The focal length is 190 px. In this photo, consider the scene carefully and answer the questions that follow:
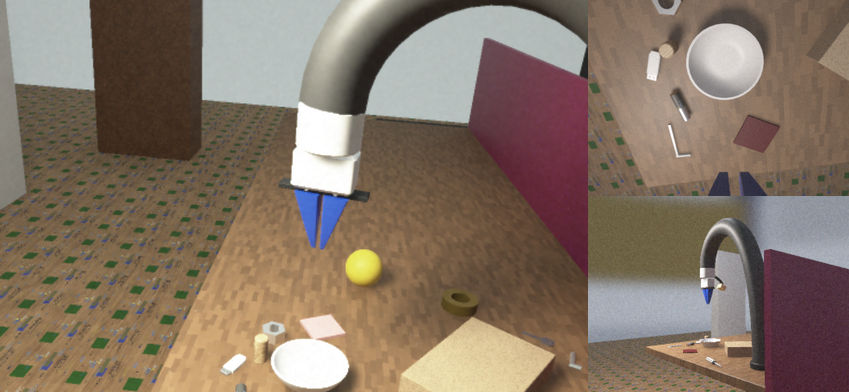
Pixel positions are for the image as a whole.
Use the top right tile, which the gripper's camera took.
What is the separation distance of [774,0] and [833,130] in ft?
0.794

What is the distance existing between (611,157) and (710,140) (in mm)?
1056

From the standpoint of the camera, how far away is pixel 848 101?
31.2cm

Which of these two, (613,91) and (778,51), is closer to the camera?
(778,51)

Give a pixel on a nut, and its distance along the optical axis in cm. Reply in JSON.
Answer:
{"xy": [666, 11], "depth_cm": 23.9}

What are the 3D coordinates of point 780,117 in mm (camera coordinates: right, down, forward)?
(107, 33, 324)

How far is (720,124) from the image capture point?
330mm

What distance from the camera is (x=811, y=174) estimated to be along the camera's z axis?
47.45 inches

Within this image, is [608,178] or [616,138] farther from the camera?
[608,178]

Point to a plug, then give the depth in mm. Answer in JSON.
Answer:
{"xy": [653, 65], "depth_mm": 278}

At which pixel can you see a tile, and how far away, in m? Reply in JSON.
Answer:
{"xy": [756, 134], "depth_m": 0.334}

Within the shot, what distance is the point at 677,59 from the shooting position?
28.2 centimetres

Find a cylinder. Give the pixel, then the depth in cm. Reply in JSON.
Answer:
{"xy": [668, 48], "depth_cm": 23.7}

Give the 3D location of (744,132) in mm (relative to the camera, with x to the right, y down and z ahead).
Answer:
(45, 61, 333)

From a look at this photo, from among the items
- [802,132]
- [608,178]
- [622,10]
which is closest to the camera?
[622,10]

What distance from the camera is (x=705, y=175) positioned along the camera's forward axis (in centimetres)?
38.1

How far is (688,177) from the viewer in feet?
1.256

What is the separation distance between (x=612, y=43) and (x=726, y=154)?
0.264 metres

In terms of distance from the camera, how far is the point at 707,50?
271 millimetres

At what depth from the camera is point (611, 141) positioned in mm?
1091

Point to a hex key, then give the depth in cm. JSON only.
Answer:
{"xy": [675, 143], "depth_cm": 34.1}

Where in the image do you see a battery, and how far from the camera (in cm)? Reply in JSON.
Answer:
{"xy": [680, 105], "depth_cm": 29.9}

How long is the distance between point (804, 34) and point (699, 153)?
26.5 centimetres
